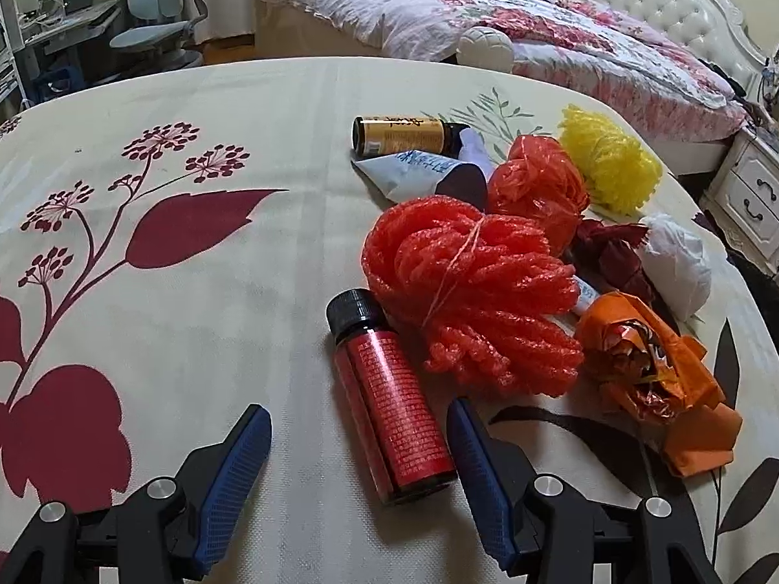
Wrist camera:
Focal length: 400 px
The estimated width of the small red bottle is 2 centimetres.
From where the picture was taken, the small red bottle is about 10 centimetres away.
